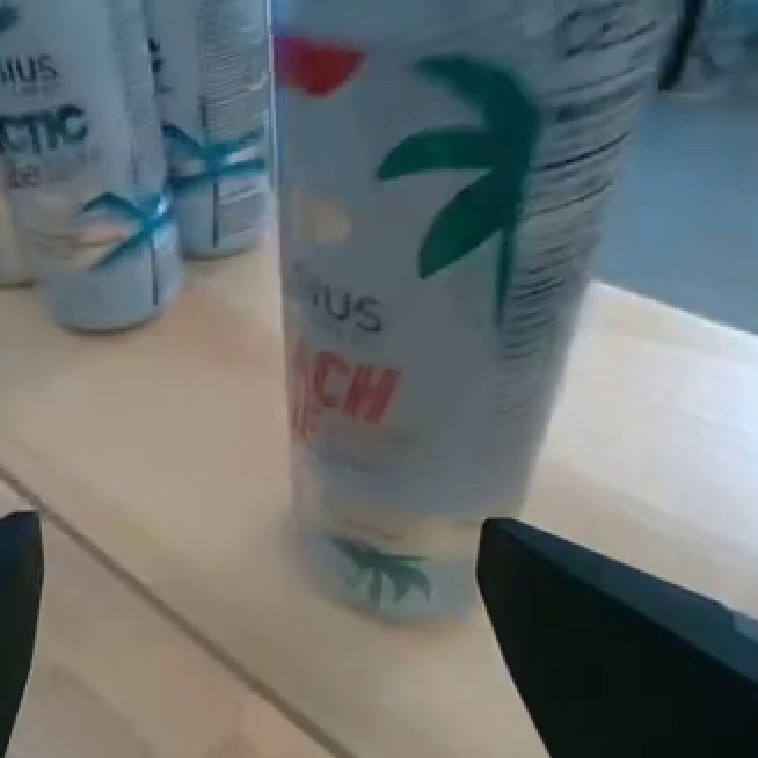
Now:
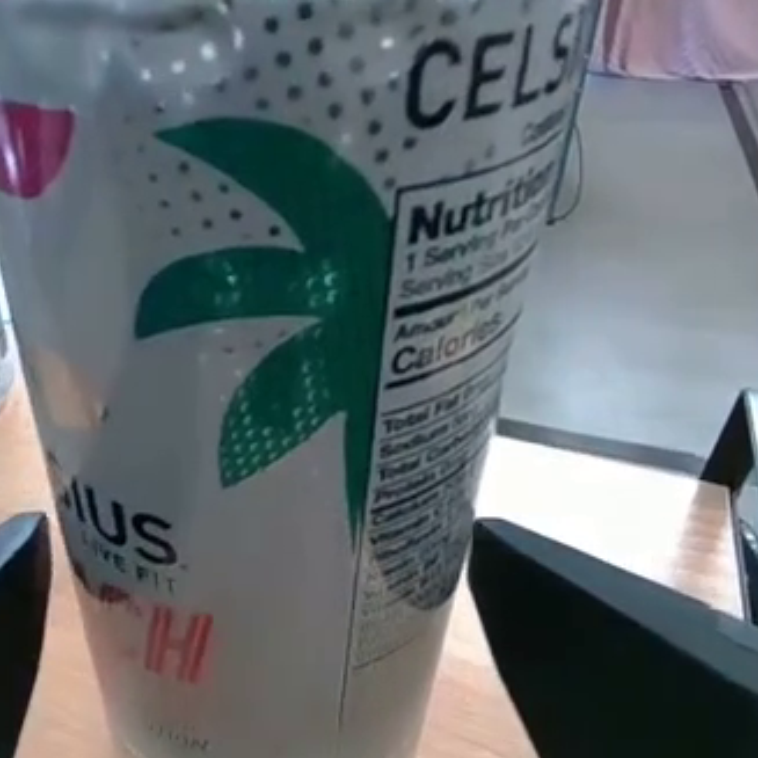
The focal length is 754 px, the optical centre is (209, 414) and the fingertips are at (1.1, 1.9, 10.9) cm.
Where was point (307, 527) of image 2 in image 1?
[468, 309]
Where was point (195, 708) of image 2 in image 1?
[374, 442]
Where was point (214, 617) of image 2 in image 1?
[400, 372]
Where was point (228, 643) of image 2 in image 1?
[406, 393]
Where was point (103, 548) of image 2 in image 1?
[329, 325]
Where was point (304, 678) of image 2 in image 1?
[454, 413]
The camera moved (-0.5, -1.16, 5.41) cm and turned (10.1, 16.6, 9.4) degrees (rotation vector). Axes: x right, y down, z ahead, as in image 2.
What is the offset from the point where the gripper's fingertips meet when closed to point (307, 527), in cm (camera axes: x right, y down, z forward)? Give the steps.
In image 1: (468, 309)
Lens distortion: small
Corrected for the turn = (468, 309) rotated by (-10.1, -16.6, -9.4) degrees = (230, 424)
Disparity in y = 424 - 527 = -103 px
Pixels from centre = 424 - 414 = 10 px
Depth = (focal length · move down - pixels from centre · move ahead) / disparity = (754 · (-1.16) - 10 · 5.41) / (-103) = (-874.64 - 54.1) / (-103) = -928.74 / (-103) = 9.0 cm
Right of the camera = (x - centre x) · depth / focal length = (307 - 209) · 9.0 / 754 = 1.2 cm
Down from the camera = (y - centre y) · depth / focal length = (527 - 414) · 9.0 / 754 = 1.3 cm
From the fingertips = (right, down, depth) - fingertips = (1.2, 1.3, 9.0) - (1.1, 1.9, 10.9) = (0.1, -0.6, -1.9) cm
Between the fingers? maybe
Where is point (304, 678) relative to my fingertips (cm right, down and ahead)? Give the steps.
In image 1: (454, 413)
Lens distortion: small
Corrected for the turn = (454, 413) rotated by (-10.1, -16.6, -9.4) degrees = (237, 523)
Disparity in y = 523 - 678 = -155 px
Pixels from centre = 523 - 414 = 109 px
Depth = (focal length · move down - pixels from centre · move ahead) / disparity = (754 · (-1.16) - 109 · 5.41) / (-155) = (-874.64 - 589.69) / (-155) = -1464.33 / (-155) = 9.4 cm
Right of the camera = (x - centre x) · depth / focal length = (304 - 209) · 9.4 / 754 = 1.2 cm
Down from the camera = (y - centre y) · depth / focal length = (678 - 414) · 9.4 / 754 = 3.3 cm
From the fingertips = (right, down, depth) - fingertips = (1.2, 3.3, 9.4) - (1.1, 1.9, 10.9) = (0.1, 1.4, -1.5) cm
Between the fingers? yes
